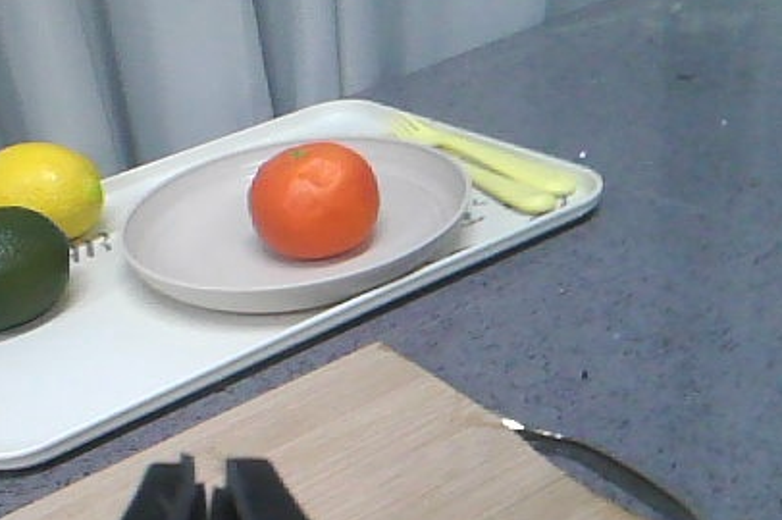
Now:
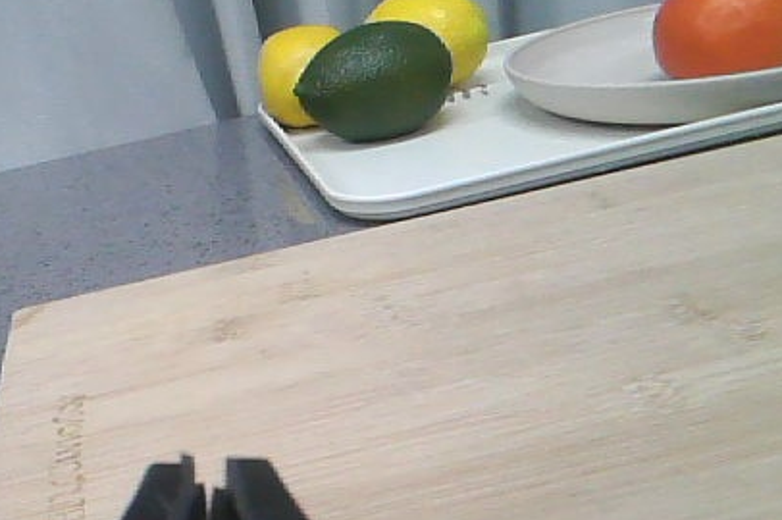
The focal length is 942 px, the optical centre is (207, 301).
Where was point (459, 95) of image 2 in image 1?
[83, 250]
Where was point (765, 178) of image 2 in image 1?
[354, 419]
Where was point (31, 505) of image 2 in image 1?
out of view
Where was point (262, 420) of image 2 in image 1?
out of view
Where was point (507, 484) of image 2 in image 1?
out of view
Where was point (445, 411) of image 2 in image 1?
out of view
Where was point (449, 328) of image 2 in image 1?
out of view
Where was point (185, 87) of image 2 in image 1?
out of view
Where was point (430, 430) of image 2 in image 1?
out of view
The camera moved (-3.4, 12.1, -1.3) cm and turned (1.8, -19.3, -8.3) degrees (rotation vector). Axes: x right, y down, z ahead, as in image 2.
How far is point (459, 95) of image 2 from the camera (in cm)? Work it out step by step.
Same point in image 1: (83, 250)
Lens distortion: small
Without the rotation = (83, 250) rotated by (-1.8, 19.3, 8.3) degrees = (409, 285)
Parallax in y = 285 − 95 = 190 px
Pixels from centre = 285 − 301 = -16 px
Depth = (focal length × move down − pixels from centre × move ahead) ÷ parallax = (942 × 12.1 − (-16) × (-1.3)) ÷ 190 = (11398.2 − 20.8) ÷ 190 = 11377.4 ÷ 190 = 59.9 cm
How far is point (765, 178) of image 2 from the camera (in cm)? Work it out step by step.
Same point in image 1: (354, 419)
Lens distortion: small
Without the rotation = (354, 419) rotated by (-1.8, 19.3, 8.3) degrees = (687, 513)
Parallax in y = 513 − 178 = 335 px
Pixels from centre = 513 − 301 = 212 px
Depth = (focal length × move down − pixels from centre × move ahead) ÷ parallax = (942 × 12.1 − 212 × (-1.3)) ÷ 335 = (11398.2 − (-275.6)) ÷ 335 = 11673.8 ÷ 335 = 34.8 cm
